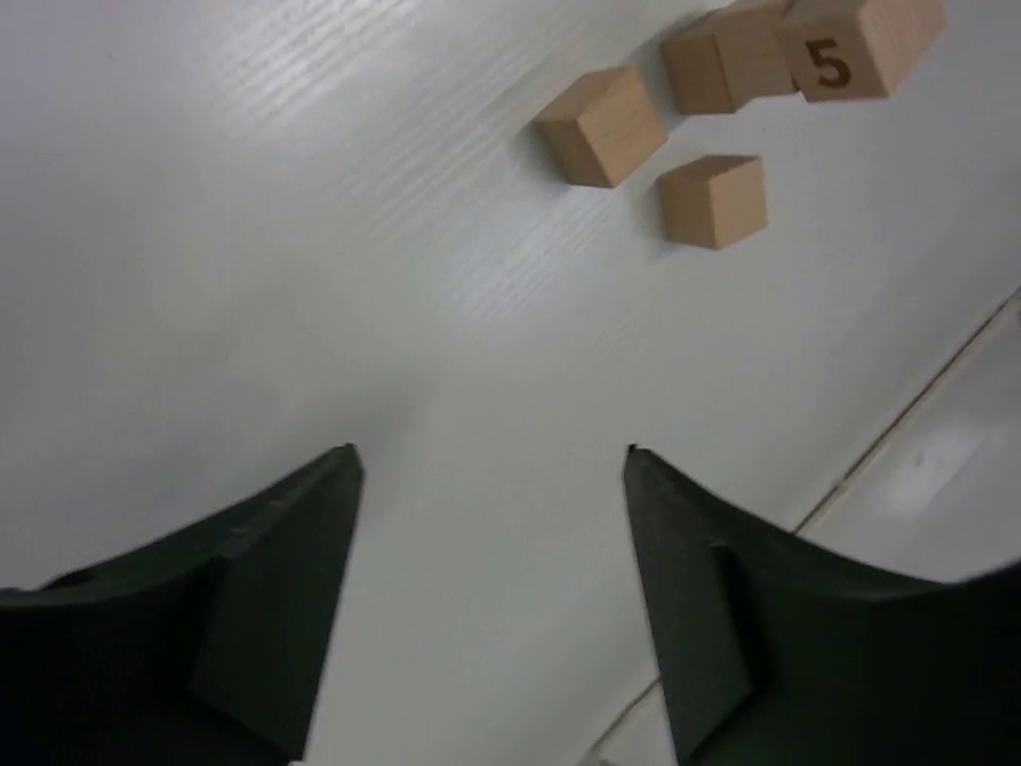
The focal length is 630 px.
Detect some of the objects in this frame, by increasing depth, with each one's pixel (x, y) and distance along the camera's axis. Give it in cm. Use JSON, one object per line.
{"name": "wooden cube", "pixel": [835, 50], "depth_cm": 18.4}
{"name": "wooden cube", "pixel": [600, 130], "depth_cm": 21.0}
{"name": "wooden cube", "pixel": [753, 64], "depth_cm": 21.3}
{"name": "wooden cube", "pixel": [691, 58], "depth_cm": 23.4}
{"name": "wooden cube", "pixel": [713, 201], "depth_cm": 24.4}

